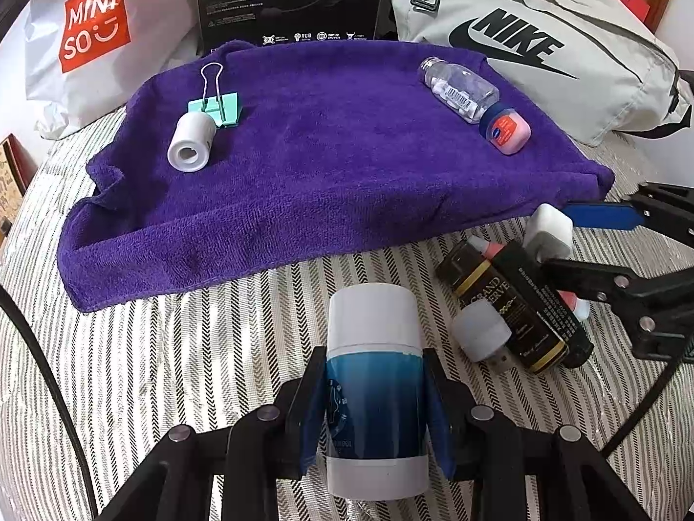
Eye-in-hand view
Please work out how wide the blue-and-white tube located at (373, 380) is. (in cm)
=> 3.1 cm
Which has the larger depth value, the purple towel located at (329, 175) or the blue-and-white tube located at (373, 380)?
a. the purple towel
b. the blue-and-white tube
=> a
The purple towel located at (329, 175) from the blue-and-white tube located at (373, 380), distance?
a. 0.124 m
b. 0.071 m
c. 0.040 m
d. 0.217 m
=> a
